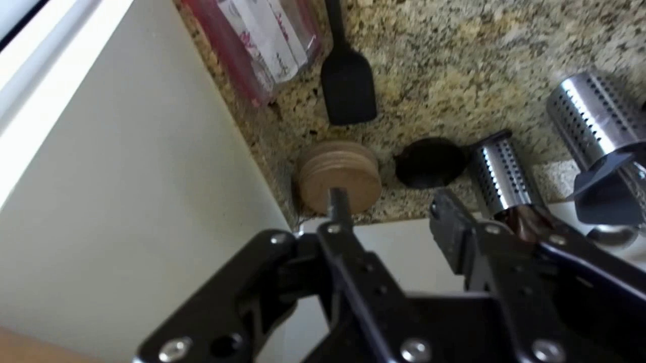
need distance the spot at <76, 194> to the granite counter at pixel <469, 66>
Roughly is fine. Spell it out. Six hundred thirty-four millimetres.
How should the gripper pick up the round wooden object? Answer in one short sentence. Close the jaws gently around opposite sides of its round edge and lift it straight off the surface.
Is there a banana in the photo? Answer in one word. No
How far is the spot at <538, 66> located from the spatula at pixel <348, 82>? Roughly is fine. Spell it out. Three hundred forty-seven millimetres.
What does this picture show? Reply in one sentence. A black robotic gripper is in front of a speckled stone surface holding a black spatula, a round wooden object, perforated metal cylinders with black parts, and a clear and pink package.
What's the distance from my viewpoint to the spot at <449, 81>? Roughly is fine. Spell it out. Six hundred ninety-eight millimetres.
